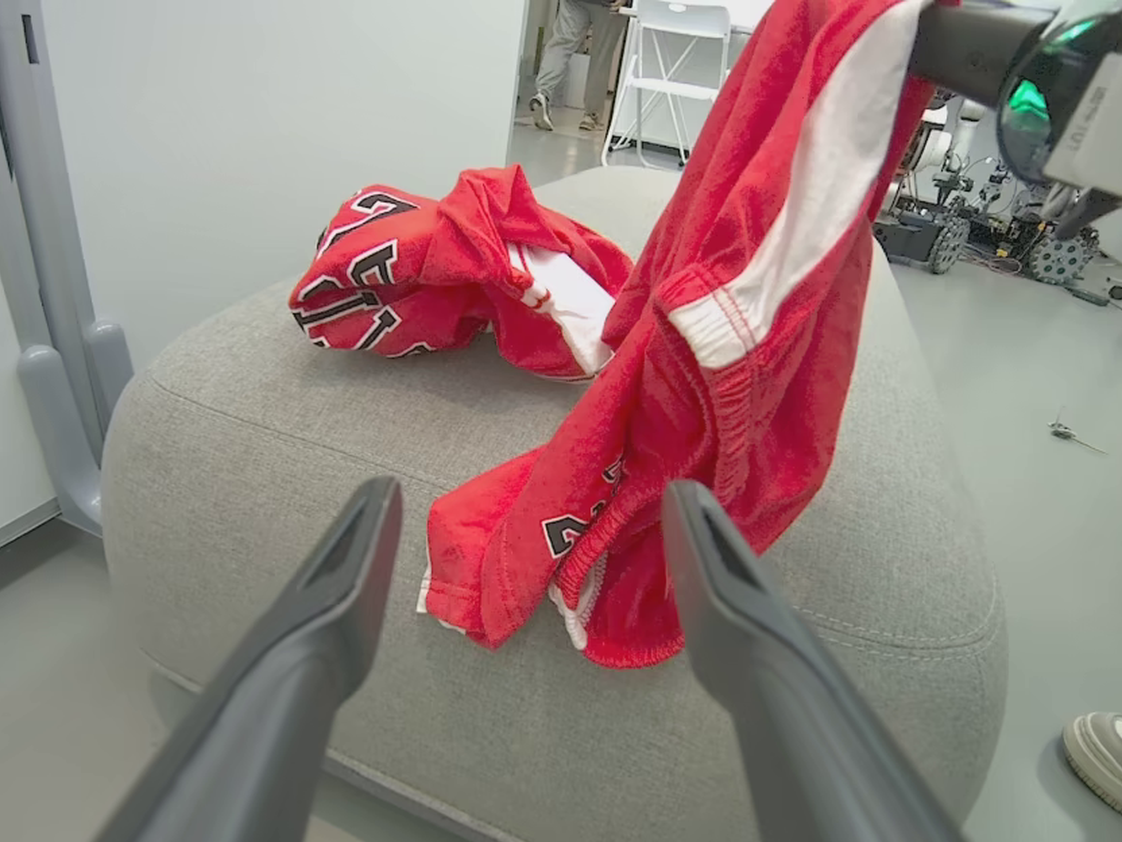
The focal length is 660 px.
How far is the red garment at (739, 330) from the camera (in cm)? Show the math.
Actual size ≈ 21.7 cm
Edges: (556, 601), (909, 79)
Size in pixels = √((909 − 556)² + (601 − 79)²) = 630 px
Distance = focal length × actual size ÷ size in pixels = 660 × 21.7 ÷ 630 = 22.7 cm
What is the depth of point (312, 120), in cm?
82.2
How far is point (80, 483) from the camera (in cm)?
64.9
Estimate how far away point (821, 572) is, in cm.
31.1
